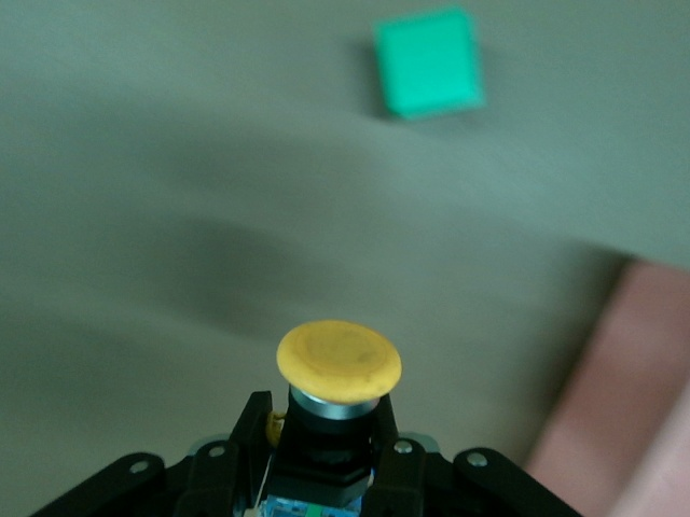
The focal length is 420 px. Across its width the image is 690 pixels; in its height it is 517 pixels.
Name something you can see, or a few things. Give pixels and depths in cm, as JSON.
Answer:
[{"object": "button", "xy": [339, 361], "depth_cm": 12.9}]

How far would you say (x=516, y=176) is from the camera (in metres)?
0.293

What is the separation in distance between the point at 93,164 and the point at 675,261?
1.413ft

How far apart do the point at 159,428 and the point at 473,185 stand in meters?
0.323

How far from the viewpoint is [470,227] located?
0.994ft

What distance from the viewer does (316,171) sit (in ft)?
0.967

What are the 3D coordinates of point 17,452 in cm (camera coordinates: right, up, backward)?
(-28.8, -16.8, -36.2)

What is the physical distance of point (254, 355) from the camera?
33.3 cm

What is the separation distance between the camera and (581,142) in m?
0.286

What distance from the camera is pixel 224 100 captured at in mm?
283

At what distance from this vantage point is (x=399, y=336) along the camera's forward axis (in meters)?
0.326

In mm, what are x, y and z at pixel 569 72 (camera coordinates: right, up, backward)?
(148, 125, -275)

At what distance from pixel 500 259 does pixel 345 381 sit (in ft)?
0.728

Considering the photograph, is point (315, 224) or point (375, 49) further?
point (315, 224)

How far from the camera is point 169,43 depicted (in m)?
0.275

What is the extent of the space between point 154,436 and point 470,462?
0.332m

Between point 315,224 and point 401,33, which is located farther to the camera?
point 315,224

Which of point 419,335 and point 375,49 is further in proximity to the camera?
point 419,335
